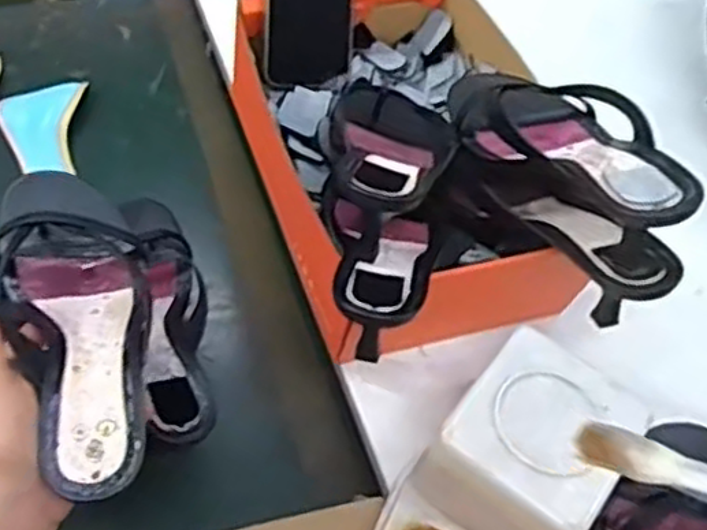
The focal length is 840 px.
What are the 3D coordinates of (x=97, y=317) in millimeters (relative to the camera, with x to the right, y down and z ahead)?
(-158, 32, 500)

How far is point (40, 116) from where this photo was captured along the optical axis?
0.744 m

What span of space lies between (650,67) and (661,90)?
0.106ft

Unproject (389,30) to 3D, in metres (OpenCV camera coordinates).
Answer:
(0.028, -0.214, 0.780)

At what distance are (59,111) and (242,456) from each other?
1.206 feet

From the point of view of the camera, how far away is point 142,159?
769 mm

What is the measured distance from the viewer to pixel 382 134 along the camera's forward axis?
2.152 ft

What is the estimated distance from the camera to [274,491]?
0.608m

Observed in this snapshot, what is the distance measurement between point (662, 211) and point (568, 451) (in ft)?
0.484

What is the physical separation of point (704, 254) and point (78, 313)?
541 mm

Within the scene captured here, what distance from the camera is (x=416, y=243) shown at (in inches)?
24.41

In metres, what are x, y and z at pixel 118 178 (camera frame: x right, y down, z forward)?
(-0.218, -0.080, 0.752)

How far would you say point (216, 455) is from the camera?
1.994 feet

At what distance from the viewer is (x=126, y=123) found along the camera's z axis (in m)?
0.776

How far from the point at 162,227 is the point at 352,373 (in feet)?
0.665

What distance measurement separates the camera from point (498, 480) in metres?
0.503

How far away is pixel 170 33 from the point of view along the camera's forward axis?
85.3 centimetres
